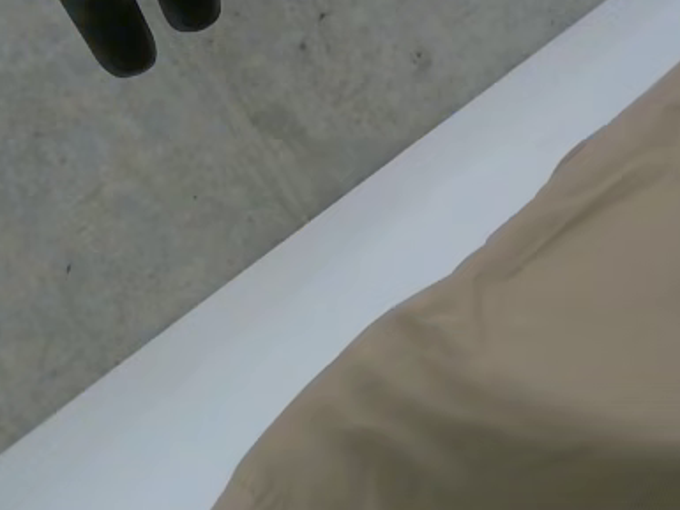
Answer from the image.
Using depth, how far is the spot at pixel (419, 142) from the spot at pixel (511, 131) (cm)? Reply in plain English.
The straight-line distance between the spot at pixel (419, 142) and the spot at pixel (511, 131) is 17.7 centimetres.
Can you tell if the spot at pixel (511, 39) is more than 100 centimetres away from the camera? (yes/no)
No.
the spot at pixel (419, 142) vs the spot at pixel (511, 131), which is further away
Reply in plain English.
Of the spot at pixel (419, 142) and the spot at pixel (511, 131), the more remote from the camera is the spot at pixel (419, 142).
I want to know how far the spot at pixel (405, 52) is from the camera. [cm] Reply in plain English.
From the viewpoint of this photo, the spot at pixel (405, 52) is 75.7 centimetres away.
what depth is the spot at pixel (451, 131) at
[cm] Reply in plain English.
From the look of it, the spot at pixel (451, 131) is 72.2 centimetres from the camera.
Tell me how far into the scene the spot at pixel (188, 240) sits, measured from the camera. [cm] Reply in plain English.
The spot at pixel (188, 240) sits 69.1 centimetres from the camera.
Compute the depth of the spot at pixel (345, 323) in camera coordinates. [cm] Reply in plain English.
From the look of it, the spot at pixel (345, 323) is 45.1 centimetres from the camera.
